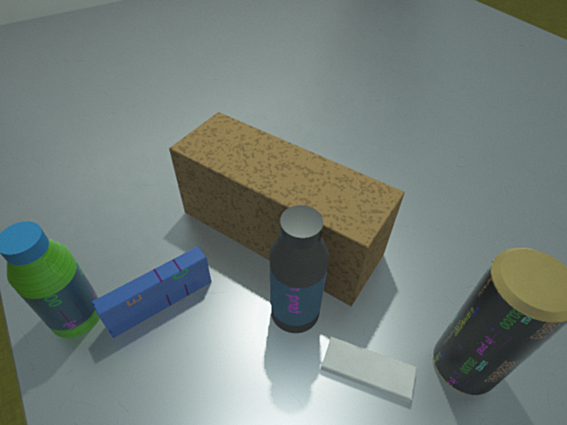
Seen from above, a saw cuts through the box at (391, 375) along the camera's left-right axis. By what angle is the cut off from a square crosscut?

70 degrees.

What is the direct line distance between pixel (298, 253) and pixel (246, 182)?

0.099 meters.

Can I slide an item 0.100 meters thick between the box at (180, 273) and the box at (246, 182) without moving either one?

No.

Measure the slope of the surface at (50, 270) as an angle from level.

66 degrees.

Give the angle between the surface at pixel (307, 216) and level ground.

0 degrees.

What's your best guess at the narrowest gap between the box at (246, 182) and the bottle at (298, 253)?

0.009 meters.

